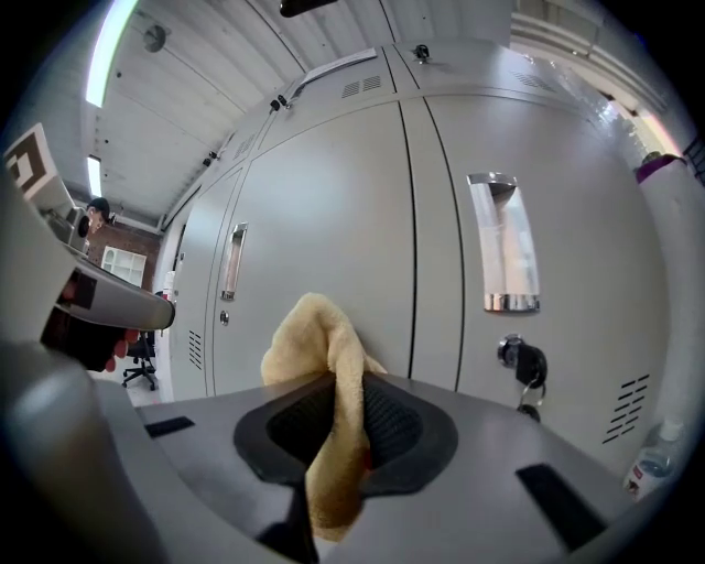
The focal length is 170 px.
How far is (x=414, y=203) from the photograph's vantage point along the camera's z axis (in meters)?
0.12

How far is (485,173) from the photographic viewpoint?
0.315ft

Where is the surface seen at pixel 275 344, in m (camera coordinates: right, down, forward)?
(-0.053, 0.040, 0.107)

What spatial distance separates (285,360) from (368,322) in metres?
0.06

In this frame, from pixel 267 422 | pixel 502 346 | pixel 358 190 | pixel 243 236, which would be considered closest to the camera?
pixel 267 422

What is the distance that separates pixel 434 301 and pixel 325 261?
0.291ft

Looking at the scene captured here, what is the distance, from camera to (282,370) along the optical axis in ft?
0.34

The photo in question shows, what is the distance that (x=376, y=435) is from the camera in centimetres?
7.6

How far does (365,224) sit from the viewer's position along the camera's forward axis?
0.13 m

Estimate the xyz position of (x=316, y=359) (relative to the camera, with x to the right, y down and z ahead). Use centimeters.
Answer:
(-2.4, 4.9, 10.5)

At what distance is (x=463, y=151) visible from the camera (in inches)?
4.11

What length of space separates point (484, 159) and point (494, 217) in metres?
0.06

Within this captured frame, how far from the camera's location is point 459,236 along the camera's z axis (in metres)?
0.10

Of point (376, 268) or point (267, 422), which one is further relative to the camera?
point (376, 268)

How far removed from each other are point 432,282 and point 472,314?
0.03 meters

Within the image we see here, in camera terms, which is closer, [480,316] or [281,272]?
[480,316]

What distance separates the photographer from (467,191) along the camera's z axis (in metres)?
0.10
